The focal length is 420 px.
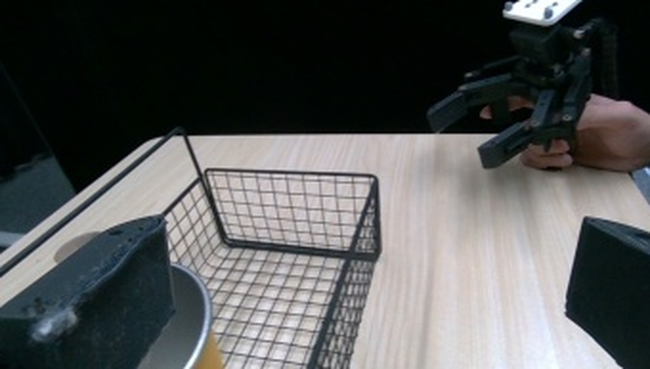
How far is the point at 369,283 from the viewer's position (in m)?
0.318

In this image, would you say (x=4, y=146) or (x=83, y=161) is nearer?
(x=83, y=161)

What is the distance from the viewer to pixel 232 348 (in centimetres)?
28.2

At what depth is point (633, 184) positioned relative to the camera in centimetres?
38.2

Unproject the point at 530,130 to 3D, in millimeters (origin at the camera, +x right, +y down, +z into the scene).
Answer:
(164, -42, 328)

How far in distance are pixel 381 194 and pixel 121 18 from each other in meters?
1.225

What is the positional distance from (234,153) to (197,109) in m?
0.906

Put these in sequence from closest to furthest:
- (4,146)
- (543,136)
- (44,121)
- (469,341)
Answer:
(469,341), (543,136), (44,121), (4,146)

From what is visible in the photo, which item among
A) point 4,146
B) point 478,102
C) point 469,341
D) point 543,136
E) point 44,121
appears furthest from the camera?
point 4,146

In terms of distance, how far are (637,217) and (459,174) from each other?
0.158 m

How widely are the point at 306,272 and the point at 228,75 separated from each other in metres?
1.059

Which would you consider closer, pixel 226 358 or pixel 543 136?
pixel 226 358

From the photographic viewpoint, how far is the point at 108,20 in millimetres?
1318

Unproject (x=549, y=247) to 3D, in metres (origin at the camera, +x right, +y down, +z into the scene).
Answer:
(0.181, 0.051, 0.327)

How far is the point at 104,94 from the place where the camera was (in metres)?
1.473

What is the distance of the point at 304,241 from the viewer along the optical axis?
373 millimetres

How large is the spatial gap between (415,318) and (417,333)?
13 mm

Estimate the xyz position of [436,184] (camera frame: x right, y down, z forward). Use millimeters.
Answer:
(115, 0, 424)

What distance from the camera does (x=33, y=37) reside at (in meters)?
1.260

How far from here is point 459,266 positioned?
322 mm

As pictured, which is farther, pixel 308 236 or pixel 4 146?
pixel 4 146

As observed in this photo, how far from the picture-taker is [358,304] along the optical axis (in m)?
0.297

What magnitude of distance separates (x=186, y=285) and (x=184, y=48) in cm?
124.1
